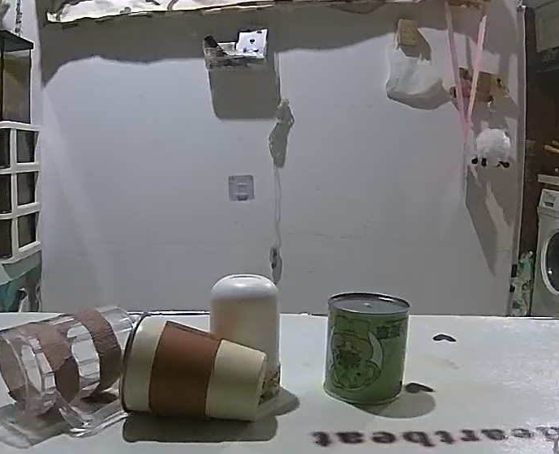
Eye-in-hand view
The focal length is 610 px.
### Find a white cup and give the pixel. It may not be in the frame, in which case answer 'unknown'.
(245, 314)

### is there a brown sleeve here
yes

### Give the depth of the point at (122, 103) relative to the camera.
1.31 meters

